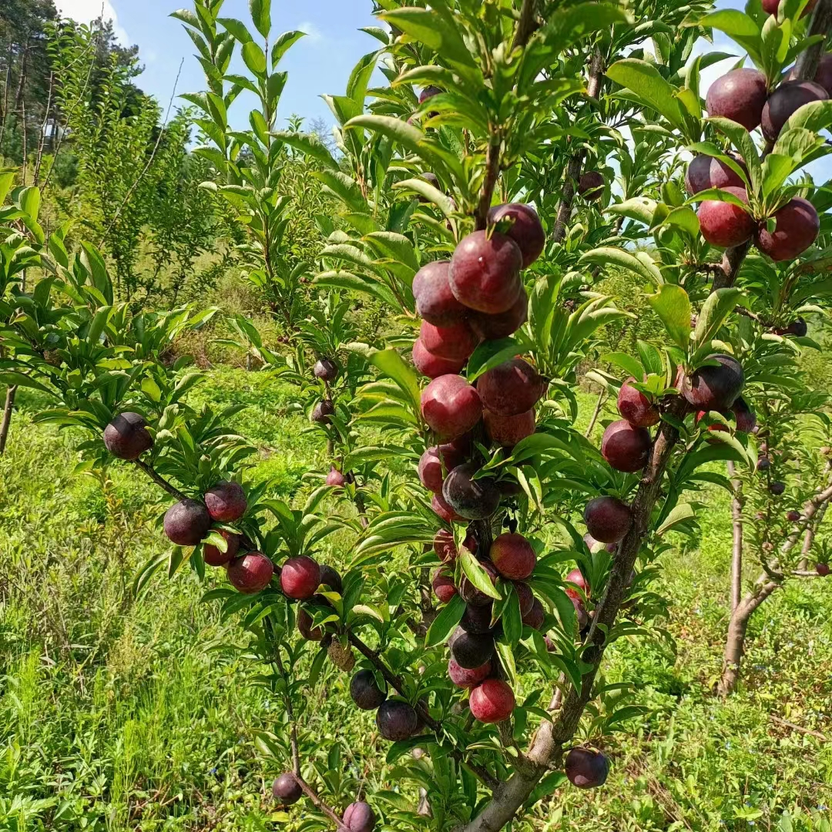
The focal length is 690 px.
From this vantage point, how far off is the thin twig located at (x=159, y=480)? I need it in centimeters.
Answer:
I'd say 71.4 centimeters.
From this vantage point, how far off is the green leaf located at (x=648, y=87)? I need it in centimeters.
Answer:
I'd say 52.2 centimeters.
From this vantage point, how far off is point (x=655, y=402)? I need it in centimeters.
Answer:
I'd say 55.7 centimeters.
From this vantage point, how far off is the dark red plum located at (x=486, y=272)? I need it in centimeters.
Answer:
I'd say 42.4 centimeters.
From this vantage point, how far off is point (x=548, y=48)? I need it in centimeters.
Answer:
I'd say 41.8 centimeters.
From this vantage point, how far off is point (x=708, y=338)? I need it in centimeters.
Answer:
I'd say 52.3 centimeters.
